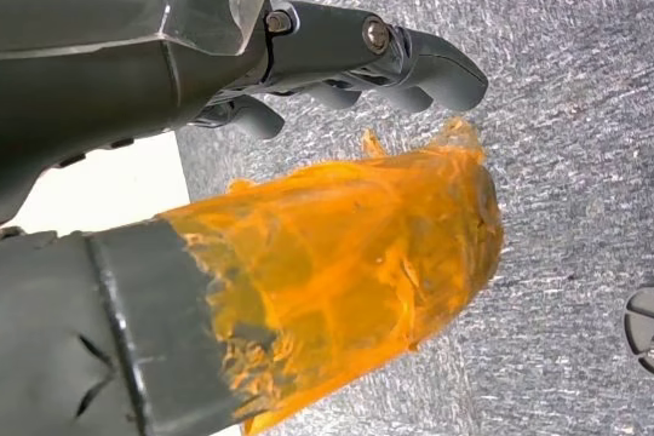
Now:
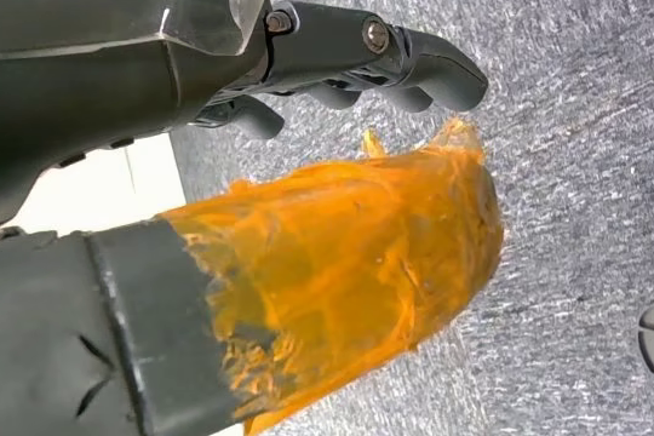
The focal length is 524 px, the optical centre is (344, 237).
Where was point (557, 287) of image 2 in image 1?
[549, 264]
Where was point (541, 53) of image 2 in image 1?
[554, 26]
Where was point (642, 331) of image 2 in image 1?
[628, 313]
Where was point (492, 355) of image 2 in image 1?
[479, 325]
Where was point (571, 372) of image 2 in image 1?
[555, 347]
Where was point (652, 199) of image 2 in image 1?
[652, 184]
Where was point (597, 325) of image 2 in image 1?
[585, 304]
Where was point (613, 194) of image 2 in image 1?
[613, 176]
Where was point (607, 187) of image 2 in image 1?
[608, 169]
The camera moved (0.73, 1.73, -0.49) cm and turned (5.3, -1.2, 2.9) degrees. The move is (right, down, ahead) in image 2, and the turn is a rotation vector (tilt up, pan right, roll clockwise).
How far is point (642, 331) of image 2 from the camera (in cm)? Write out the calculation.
In image 1: (628, 313)
Lens distortion: small
Corrected for the turn = (628, 313) rotated by (-5.3, 1.2, -2.9) degrees = (652, 349)
Disparity in y = 349 - 331 = 18 px
Pixels from centre = 349 - 237 = 112 px
Depth = (focal length · move down - pixels from centre · move ahead) / disparity = (524 · 1.73 - 112 · (-0.49)) / 18 = (906.52 - (-54.88)) / 18 = 961.4 / 18 = 53.4 cm
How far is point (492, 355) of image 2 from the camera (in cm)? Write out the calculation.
In image 1: (479, 325)
Lens distortion: small
Corrected for the turn = (479, 325) rotated by (-5.3, 1.2, -2.9) degrees = (499, 369)
Disparity in y = 369 - 355 = 14 px
Pixels from centre = 369 - 237 = 132 px
Depth = (focal length · move down - pixels from centre · move ahead) / disparity = (524 · 1.73 - 132 · (-0.49)) / 14 = (906.52 - (-64.68)) / 14 = 971.2 / 14 = 69.4 cm
